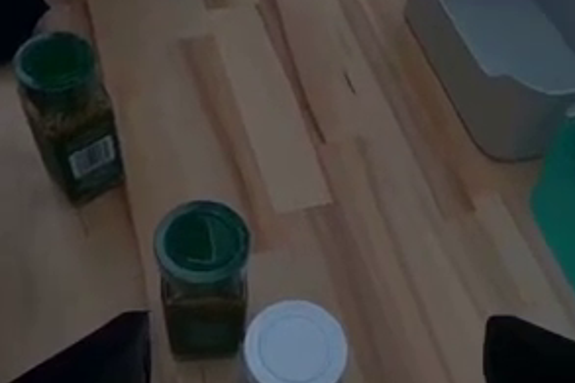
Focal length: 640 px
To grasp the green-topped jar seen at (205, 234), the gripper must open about 3.9 centimetres.
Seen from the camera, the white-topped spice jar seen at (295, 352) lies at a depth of 27.3 centimetres.
